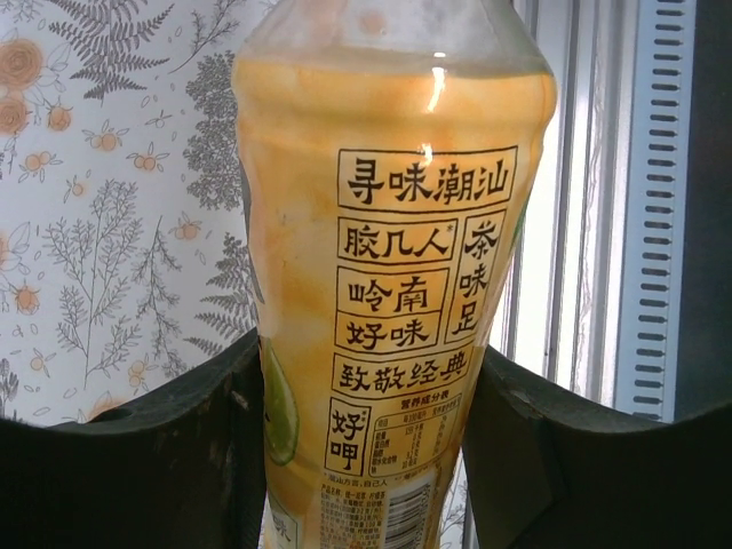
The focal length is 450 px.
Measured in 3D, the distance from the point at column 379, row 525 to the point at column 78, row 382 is 12.2 inches.
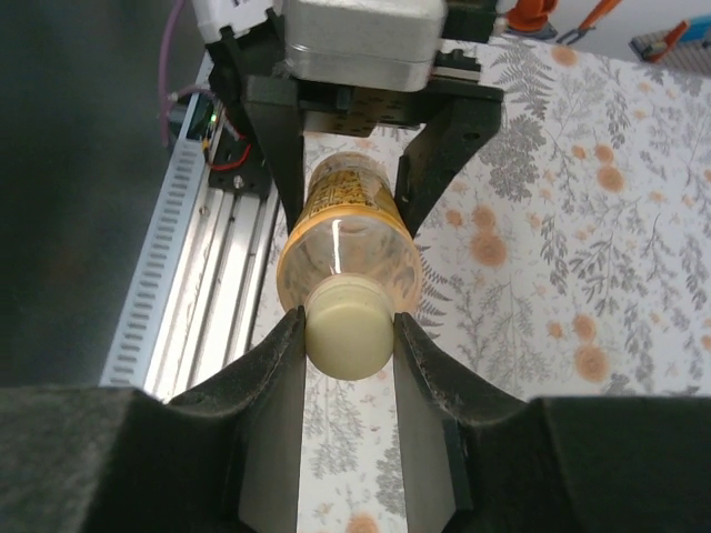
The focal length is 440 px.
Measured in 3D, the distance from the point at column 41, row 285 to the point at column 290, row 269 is 15.8 inches.
